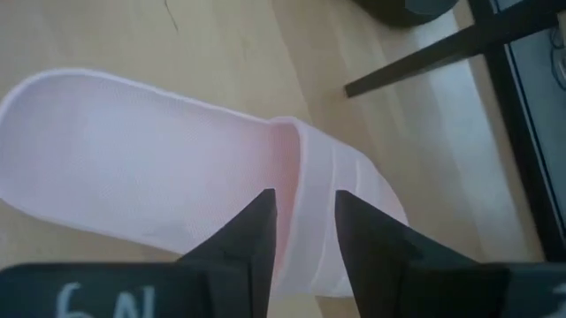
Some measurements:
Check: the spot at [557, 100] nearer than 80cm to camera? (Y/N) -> Y
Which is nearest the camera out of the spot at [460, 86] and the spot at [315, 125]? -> the spot at [315, 125]
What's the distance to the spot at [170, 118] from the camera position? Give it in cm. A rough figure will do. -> around 16cm
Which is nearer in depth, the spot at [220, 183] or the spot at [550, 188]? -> the spot at [220, 183]
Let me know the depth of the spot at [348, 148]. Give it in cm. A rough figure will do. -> around 18cm
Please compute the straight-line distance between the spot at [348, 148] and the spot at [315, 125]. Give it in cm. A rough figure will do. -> around 5cm
